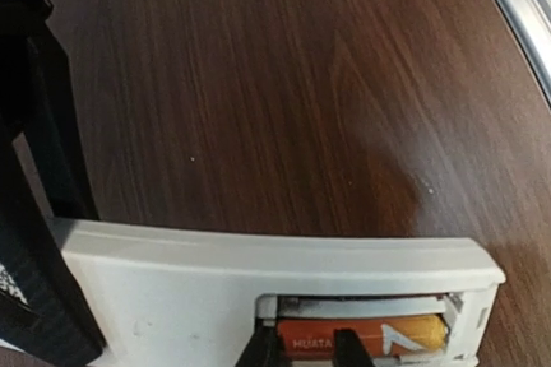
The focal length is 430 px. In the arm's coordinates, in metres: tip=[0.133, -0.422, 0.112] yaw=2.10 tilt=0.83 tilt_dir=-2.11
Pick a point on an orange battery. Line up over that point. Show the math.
Orange battery: pixel (385, 337)
Where the gripper would land: (306, 346)
Offset right in the picture ≈ 0.017 m
Offset up in the picture ≈ 0.002 m
Picture right, in the arm's axes = (cos(yaw), sin(yaw)) = (cos(2.10), sin(2.10)) = (-0.505, 0.863)
Picture up, in the arm's axes = (-sin(yaw), cos(yaw)) = (-0.863, -0.505)
Move = offset right × picture right + offset up × picture up = 0.017 × (-0.505, 0.863) + 0.002 × (-0.863, -0.505) = (-0.010, 0.014) m
New position = tip + move = (0.133, -0.422) + (-0.010, 0.014) = (0.123, -0.408) m
Distance to move = √((-0.010)² + 0.014²) = 0.017 m
Lined up before moving (within 0.02 m)? 0.017 < 0.02, so yes
